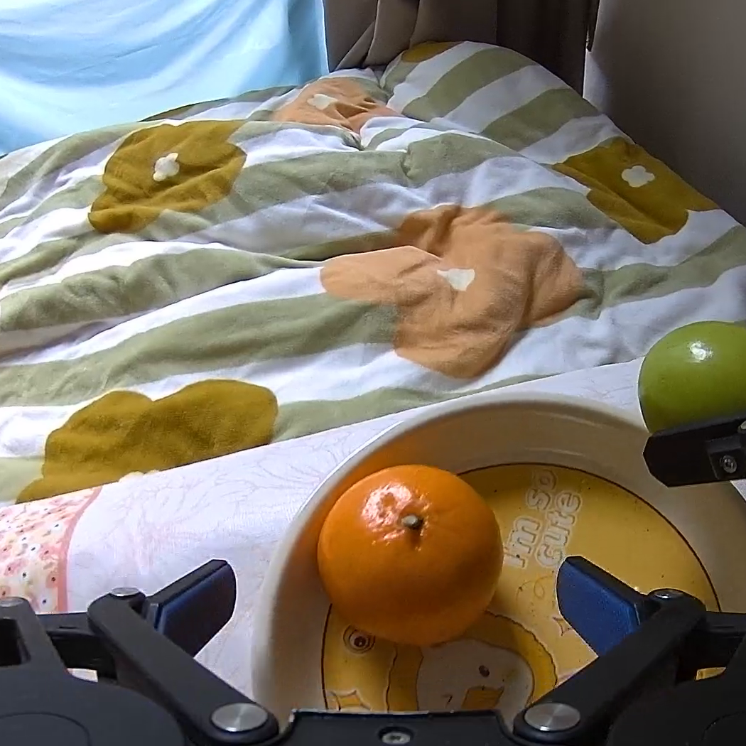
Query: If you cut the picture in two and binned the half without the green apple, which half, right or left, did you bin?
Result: Left
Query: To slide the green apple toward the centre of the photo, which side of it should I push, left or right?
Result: Right
